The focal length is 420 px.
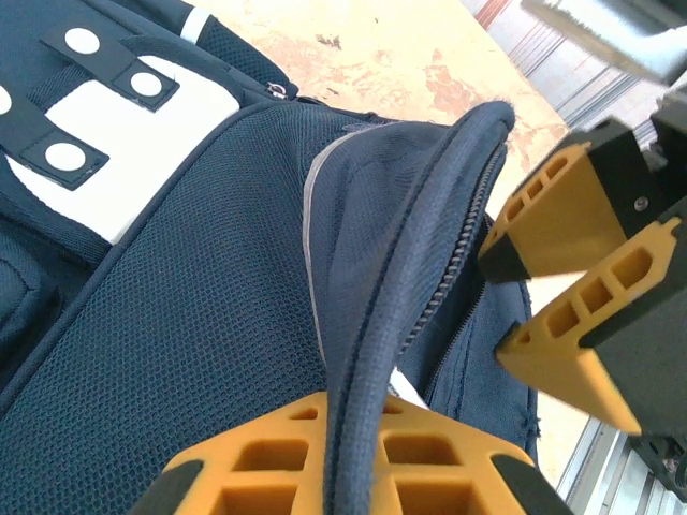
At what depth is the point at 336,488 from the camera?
54 millimetres

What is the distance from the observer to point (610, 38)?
0.11 meters

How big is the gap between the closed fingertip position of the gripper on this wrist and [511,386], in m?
0.14

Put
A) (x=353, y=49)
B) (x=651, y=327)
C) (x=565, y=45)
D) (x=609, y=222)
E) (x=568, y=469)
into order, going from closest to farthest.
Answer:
(x=651, y=327), (x=609, y=222), (x=568, y=469), (x=353, y=49), (x=565, y=45)

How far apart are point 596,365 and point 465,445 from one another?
65 millimetres

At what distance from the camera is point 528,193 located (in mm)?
182

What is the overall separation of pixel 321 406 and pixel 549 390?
8.8 cm

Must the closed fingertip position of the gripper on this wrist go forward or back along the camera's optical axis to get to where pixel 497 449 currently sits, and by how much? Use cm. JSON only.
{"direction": "back", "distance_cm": 3.0}

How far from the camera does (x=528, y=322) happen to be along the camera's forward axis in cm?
13.6

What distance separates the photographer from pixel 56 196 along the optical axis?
16.6 centimetres

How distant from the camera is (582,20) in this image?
0.363ft

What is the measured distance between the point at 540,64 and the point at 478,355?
2.024 ft

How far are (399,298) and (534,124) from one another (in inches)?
23.06

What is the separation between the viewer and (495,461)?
6.1cm

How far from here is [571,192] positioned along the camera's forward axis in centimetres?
16.6

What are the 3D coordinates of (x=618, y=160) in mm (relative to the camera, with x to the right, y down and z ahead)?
(106, -36, 157)

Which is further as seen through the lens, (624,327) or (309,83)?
(309,83)

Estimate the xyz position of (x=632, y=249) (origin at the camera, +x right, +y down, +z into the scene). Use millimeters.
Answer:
(79, -1, 112)

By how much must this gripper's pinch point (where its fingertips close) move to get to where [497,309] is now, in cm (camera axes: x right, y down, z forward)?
(7.8, -0.7, 11.4)

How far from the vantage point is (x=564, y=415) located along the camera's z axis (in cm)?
34.8

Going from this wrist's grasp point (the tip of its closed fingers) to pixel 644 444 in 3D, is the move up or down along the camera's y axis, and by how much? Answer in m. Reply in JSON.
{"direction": "down", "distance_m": 0.132}

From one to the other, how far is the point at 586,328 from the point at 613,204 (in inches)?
3.11

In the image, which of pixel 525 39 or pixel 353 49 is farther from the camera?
pixel 525 39

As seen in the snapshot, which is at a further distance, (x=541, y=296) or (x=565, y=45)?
(x=565, y=45)

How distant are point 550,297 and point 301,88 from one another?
1.019ft

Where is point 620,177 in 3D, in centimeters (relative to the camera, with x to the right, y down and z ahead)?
(10.9, -3.0, 16.0)

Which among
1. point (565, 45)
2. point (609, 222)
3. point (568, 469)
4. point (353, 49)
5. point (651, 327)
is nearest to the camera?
point (651, 327)
